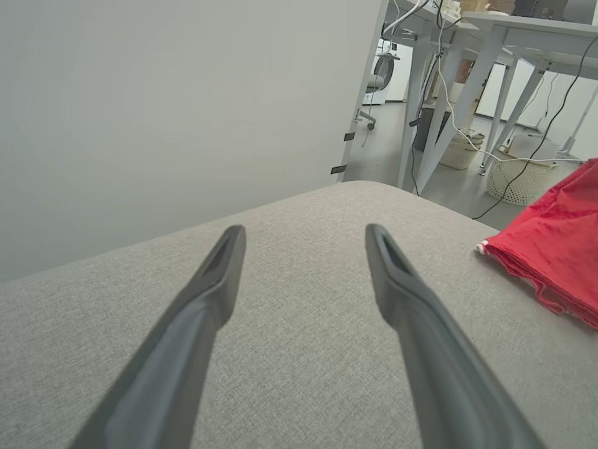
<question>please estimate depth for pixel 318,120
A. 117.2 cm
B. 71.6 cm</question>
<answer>B. 71.6 cm</answer>
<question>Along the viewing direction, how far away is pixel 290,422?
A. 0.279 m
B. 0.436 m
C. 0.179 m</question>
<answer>C. 0.179 m</answer>
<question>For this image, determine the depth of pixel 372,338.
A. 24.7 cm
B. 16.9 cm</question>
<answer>A. 24.7 cm</answer>
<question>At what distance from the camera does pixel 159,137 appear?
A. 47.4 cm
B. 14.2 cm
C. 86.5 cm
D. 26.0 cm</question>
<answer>A. 47.4 cm</answer>
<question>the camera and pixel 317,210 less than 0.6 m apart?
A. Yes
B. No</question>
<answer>A. Yes</answer>
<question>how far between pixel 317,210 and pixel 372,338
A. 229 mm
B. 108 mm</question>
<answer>A. 229 mm</answer>
